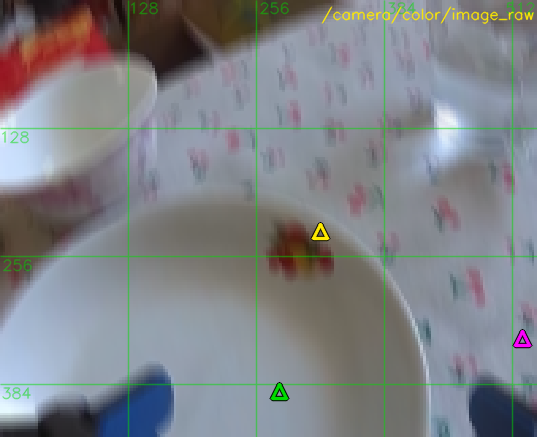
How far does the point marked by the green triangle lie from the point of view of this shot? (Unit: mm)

179

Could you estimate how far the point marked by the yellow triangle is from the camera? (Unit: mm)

186

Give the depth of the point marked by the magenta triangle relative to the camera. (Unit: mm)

171

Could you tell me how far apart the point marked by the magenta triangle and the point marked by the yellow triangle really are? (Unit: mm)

96

